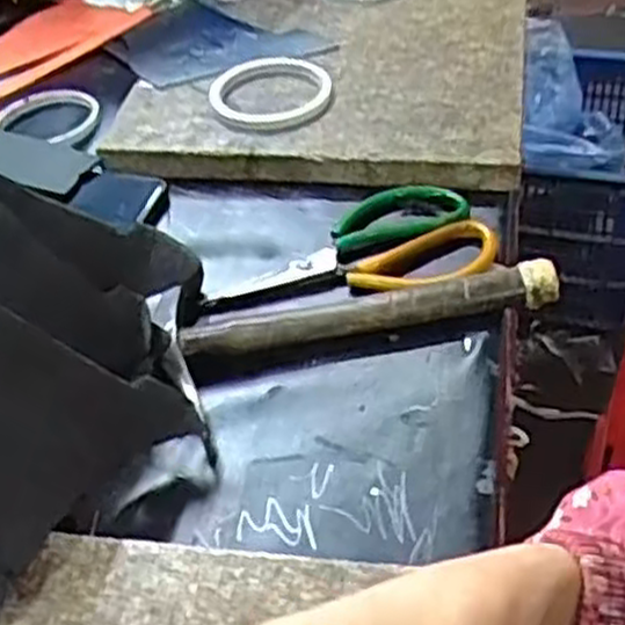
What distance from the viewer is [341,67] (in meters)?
0.73

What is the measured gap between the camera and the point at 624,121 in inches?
58.95

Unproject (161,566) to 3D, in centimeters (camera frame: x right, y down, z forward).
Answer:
(-6.8, 11.4, 41.9)

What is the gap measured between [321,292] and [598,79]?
120.2cm

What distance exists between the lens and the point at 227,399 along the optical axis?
0.52 metres

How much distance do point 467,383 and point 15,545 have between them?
0.811 ft

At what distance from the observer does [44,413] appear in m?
0.43

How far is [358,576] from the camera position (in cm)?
40.4

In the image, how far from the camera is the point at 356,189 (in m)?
0.65

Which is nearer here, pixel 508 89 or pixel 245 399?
pixel 245 399

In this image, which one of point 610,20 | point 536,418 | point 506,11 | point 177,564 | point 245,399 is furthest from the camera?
point 610,20

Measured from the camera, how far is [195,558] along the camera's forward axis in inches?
16.52

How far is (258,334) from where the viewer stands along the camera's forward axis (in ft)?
1.75

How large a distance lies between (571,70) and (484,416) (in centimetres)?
113.3

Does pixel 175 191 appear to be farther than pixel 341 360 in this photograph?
Yes

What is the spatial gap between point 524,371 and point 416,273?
86.3 cm

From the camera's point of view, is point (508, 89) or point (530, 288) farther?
point (508, 89)

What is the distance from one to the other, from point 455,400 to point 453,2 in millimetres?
421

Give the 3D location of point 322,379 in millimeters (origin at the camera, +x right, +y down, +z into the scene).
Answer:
(6, 38, 531)

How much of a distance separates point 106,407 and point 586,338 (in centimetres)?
110.7

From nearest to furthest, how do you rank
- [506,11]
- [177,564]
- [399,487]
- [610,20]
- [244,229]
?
[177,564] → [399,487] → [244,229] → [506,11] → [610,20]

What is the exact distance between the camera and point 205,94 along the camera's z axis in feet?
2.32

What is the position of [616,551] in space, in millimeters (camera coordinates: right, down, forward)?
(98, 77, 296)
